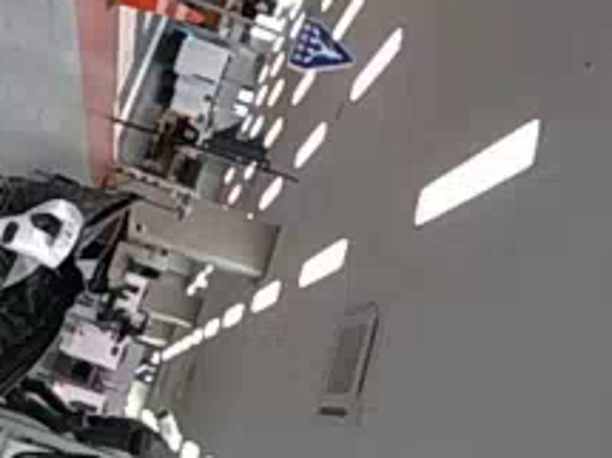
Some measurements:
the ceiling at (599, 320)-to-pixel (593, 9) depth gap: 2.4 ft
nearer to lens (pixel (166, 160) / the traffic cone at (157, 1)): the traffic cone at (157, 1)
pixel (348, 146) camera depth: 21.0 ft
